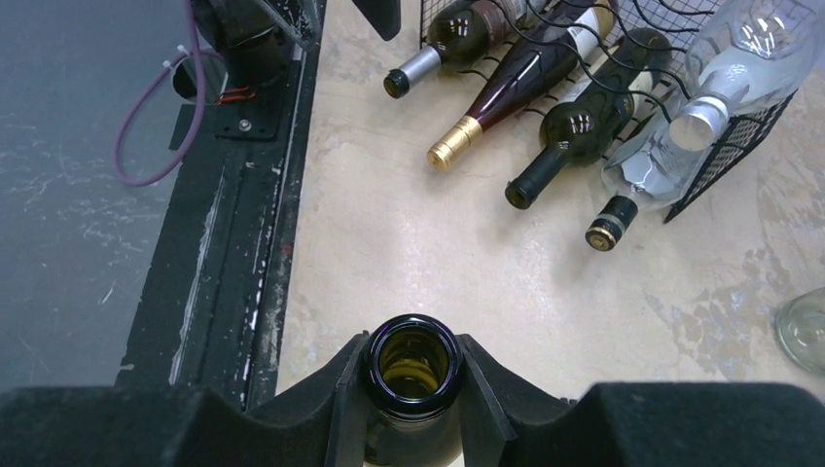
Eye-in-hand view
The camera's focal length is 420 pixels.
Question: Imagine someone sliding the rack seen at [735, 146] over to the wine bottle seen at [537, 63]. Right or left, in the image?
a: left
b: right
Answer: a

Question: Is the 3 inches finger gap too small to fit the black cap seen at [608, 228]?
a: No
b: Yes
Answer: a

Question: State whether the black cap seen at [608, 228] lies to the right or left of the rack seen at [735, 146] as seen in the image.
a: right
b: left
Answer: b

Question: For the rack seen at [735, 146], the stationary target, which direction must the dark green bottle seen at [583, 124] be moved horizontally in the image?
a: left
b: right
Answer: b

